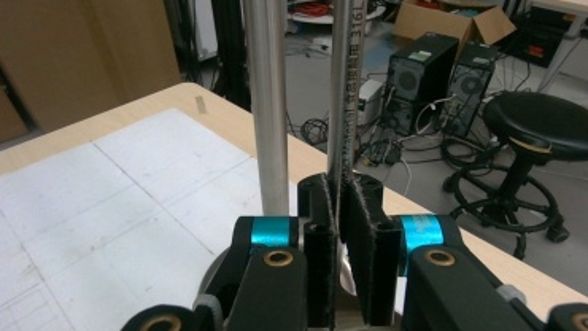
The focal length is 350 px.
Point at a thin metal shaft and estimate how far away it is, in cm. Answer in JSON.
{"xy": [275, 191], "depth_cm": 21.1}
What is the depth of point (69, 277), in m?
0.318
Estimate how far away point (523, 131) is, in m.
0.863
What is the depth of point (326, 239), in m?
0.080
